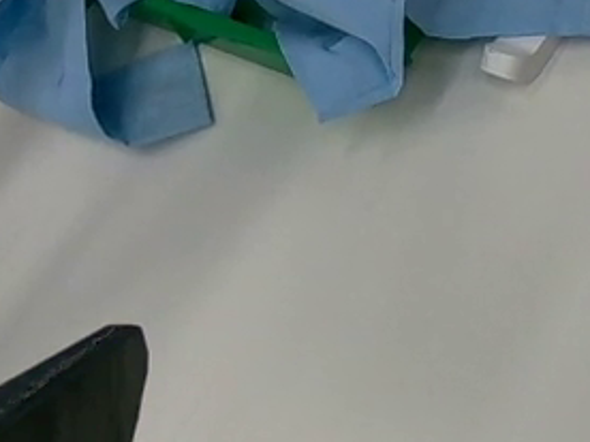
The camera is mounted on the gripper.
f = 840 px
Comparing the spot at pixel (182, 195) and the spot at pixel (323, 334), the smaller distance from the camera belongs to the spot at pixel (323, 334).
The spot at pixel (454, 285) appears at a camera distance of forty-seven centimetres.
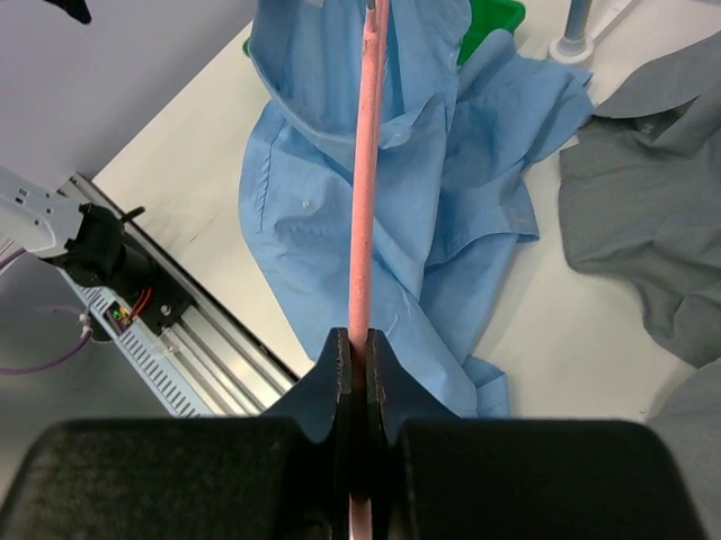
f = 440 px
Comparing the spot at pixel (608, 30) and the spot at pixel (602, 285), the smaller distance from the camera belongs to the spot at pixel (602, 285).
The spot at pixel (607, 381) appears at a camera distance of forty-three centimetres.
